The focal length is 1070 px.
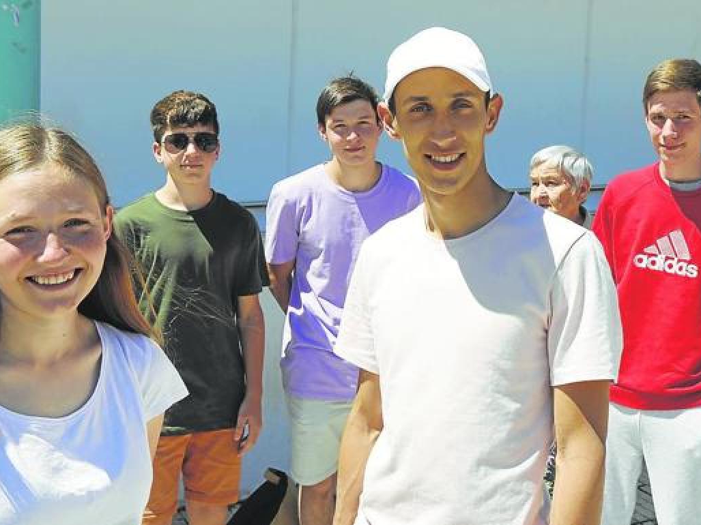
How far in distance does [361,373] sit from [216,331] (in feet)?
4.38

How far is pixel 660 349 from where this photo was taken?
11.5 feet

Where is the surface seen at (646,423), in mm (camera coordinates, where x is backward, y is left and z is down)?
(-3545, -974, 532)

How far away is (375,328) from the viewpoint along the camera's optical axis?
2198 millimetres

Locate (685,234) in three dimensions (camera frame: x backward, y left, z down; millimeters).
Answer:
(-3486, -1086, -90)

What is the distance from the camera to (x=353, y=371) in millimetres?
3868

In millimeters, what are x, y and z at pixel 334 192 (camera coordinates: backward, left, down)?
(-3875, 57, -253)

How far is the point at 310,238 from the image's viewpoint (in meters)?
3.85

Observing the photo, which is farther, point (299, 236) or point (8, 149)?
point (299, 236)

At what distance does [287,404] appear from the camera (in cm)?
433

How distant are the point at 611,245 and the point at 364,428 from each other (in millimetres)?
1683

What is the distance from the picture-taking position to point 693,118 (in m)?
3.61

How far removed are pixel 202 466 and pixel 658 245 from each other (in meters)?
1.71

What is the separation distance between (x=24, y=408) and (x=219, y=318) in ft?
5.65

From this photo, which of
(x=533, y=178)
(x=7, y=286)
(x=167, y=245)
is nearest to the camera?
(x=7, y=286)

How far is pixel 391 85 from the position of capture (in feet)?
6.98

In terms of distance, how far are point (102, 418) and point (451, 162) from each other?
0.82 m

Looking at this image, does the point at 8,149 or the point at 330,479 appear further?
the point at 330,479

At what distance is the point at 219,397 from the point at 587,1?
3.60 meters

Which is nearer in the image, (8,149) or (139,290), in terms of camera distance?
(8,149)

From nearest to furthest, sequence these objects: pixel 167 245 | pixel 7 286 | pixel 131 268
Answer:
1. pixel 7 286
2. pixel 131 268
3. pixel 167 245

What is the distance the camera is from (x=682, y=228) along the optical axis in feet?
11.5

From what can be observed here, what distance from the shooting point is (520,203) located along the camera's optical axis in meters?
2.07
